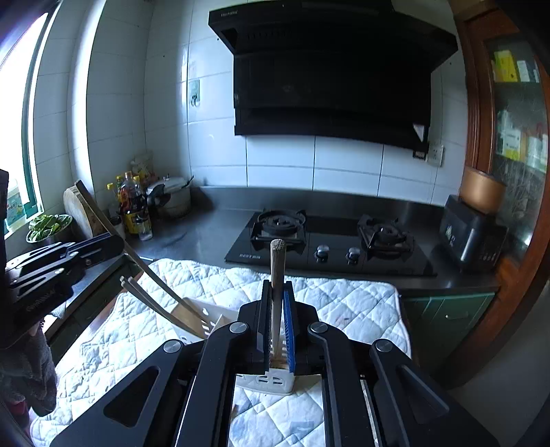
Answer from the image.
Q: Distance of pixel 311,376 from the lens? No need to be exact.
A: 31 centimetres
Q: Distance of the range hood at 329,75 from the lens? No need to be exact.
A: 66 centimetres
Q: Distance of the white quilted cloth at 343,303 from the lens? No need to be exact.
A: 48 centimetres
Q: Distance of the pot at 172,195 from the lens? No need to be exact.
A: 91 centimetres
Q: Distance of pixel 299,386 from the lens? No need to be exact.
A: 30 centimetres
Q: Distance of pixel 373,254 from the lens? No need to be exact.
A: 70 centimetres
